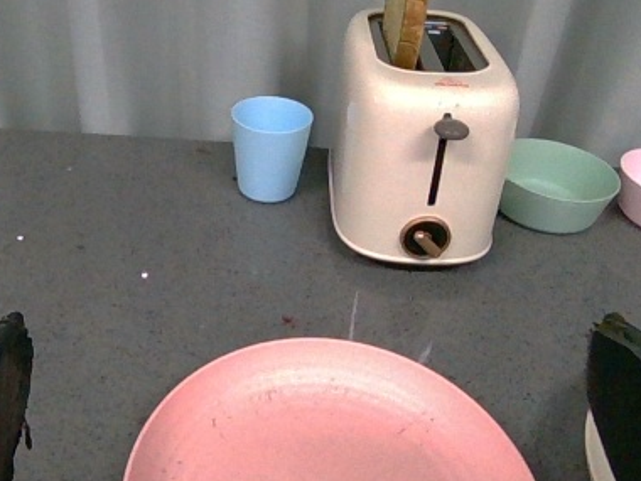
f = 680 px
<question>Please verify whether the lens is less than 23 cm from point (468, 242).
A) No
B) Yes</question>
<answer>A) No</answer>
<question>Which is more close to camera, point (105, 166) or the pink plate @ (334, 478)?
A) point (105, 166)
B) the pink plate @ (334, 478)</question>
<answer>B) the pink plate @ (334, 478)</answer>
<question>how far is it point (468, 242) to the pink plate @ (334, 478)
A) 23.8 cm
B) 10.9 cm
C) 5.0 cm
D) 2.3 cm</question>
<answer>A) 23.8 cm</answer>
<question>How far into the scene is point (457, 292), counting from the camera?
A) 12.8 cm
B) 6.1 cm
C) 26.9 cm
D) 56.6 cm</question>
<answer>D) 56.6 cm</answer>
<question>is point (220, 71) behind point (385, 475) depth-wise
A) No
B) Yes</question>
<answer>B) Yes</answer>
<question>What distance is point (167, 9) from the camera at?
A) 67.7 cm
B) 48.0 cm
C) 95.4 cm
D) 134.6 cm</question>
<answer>A) 67.7 cm</answer>
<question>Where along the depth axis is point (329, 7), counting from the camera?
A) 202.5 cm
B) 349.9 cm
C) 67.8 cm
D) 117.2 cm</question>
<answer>C) 67.8 cm</answer>
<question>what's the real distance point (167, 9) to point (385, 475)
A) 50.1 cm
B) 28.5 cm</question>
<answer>A) 50.1 cm</answer>
